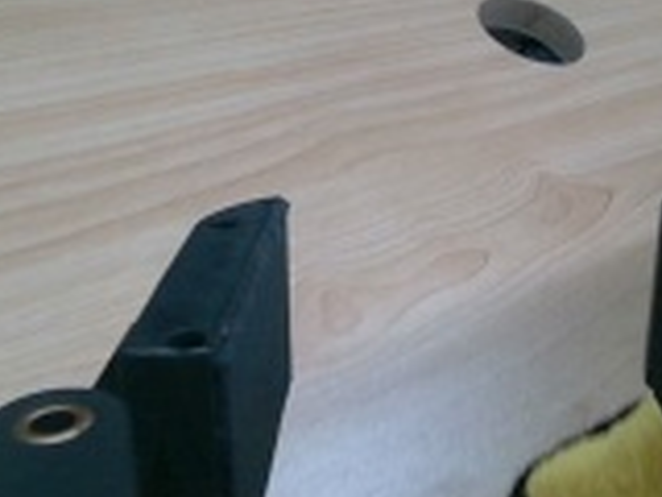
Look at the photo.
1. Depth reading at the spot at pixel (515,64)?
Looks like 359 millimetres.
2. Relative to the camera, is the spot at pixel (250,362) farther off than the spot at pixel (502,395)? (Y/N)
N
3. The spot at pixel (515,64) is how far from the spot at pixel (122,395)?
Somewhere around 310 millimetres.
